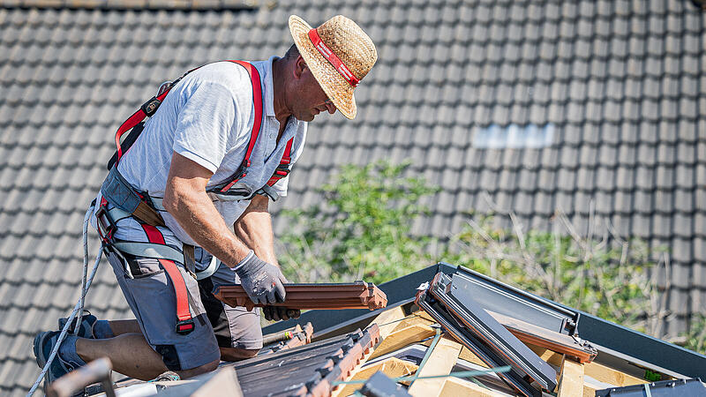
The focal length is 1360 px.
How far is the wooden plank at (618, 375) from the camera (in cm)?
507.8
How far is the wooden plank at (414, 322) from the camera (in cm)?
515.2
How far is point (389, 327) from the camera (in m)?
5.102
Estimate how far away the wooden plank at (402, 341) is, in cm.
495.7
